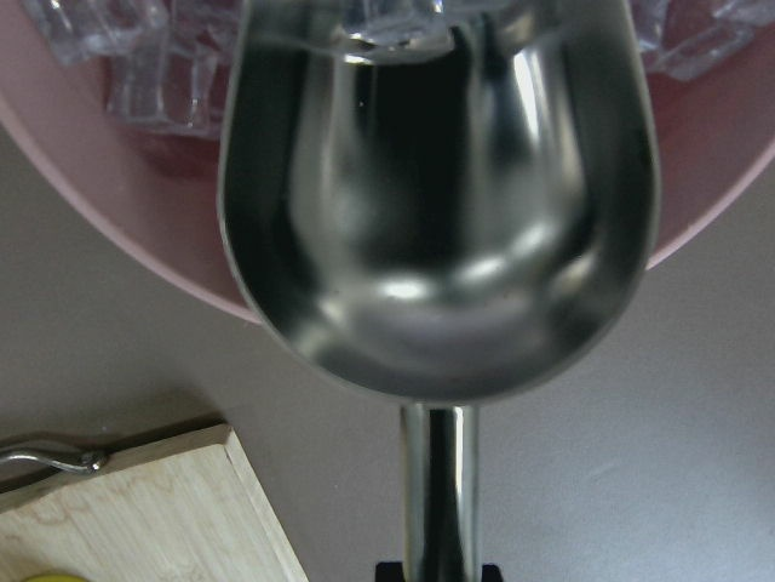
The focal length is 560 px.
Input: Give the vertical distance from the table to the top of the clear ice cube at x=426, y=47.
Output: 8.7 centimeters
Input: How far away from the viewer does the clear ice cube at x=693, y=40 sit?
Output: 14.8 centimeters
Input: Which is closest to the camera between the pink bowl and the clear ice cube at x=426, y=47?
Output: the clear ice cube
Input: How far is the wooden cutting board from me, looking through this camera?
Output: 26.7 centimeters
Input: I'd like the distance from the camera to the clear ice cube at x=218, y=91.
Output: 15.7 centimeters
